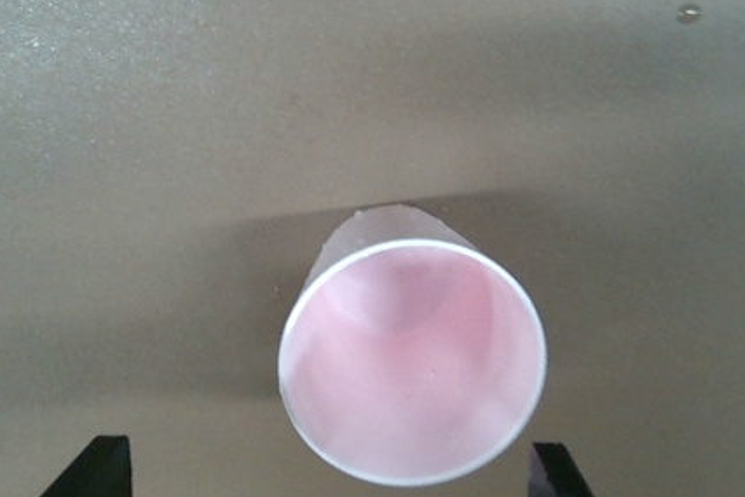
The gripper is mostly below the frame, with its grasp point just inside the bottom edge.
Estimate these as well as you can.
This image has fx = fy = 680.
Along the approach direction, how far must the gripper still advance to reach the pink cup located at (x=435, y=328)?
Around 102 millimeters.
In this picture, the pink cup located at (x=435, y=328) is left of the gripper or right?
Right.
